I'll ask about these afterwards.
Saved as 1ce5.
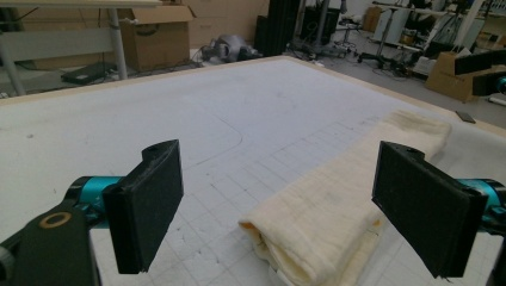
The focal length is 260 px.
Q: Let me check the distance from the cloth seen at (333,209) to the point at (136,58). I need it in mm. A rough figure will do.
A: about 2422 mm
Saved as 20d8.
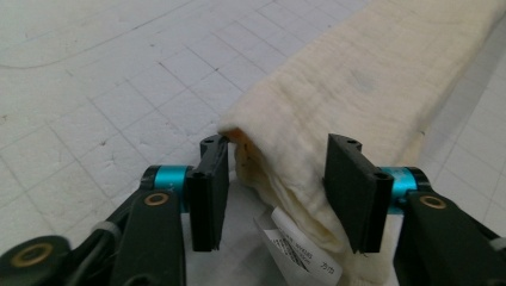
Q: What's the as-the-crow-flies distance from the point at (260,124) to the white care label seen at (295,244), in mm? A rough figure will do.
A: about 43 mm
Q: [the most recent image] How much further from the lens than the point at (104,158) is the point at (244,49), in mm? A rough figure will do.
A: about 45 mm
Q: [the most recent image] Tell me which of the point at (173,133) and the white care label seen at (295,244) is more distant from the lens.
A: the point at (173,133)
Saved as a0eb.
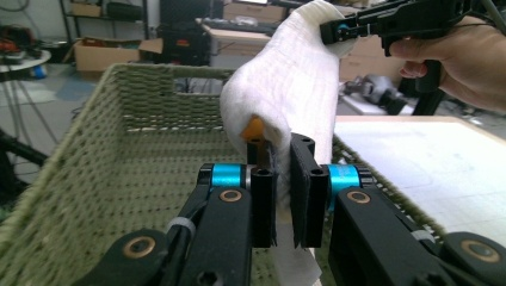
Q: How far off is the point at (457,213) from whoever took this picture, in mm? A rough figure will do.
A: about 379 mm
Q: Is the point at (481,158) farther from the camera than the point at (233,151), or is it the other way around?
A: the point at (481,158)
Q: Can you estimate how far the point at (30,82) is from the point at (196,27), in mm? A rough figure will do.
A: about 1550 mm
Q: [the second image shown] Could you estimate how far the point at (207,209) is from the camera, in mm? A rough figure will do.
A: about 68 mm
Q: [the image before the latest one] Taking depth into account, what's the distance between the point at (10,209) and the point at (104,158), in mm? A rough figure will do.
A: about 35 mm
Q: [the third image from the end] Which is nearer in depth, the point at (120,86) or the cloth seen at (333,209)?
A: the cloth seen at (333,209)
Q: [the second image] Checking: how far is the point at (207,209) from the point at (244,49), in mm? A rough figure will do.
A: about 114 mm
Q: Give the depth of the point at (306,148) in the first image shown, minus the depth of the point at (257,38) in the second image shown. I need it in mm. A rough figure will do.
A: 143 mm
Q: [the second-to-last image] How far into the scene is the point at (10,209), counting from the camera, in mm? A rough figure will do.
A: about 95 mm
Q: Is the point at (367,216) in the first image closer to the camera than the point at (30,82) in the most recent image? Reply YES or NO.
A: YES
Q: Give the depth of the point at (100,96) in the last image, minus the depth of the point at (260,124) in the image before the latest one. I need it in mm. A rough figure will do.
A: 214 mm
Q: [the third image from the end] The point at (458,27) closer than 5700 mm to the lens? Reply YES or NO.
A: YES
